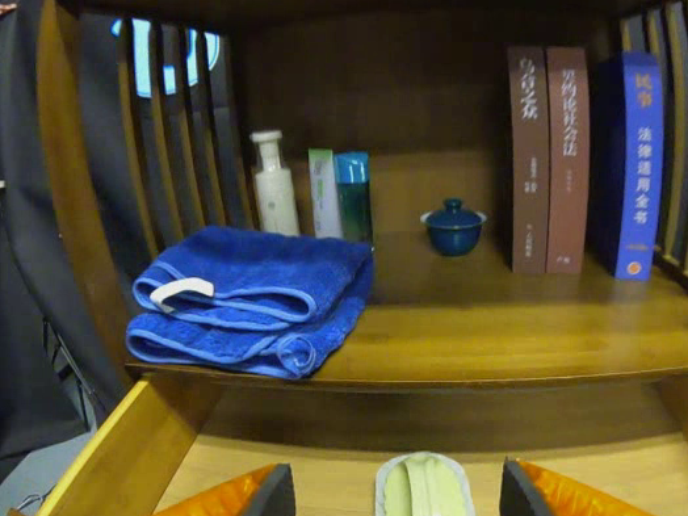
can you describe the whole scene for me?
it's a wooden shelf unit with a folded blue towel, a few bottles, a small lidded teal pot and some thick books on its upper shelf. below that, a pale green and white item sits on the lighter wood surface, between the orange and black gripper fingers. there's dark fabric hanging off to the left.

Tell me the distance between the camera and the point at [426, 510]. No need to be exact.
24 centimeters

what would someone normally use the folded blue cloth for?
it looks like a towel, so it's for drying or wiping things.

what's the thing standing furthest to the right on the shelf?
it's a thick blue book with chinese writing on its spine.

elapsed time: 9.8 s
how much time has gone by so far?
9.8 seconds

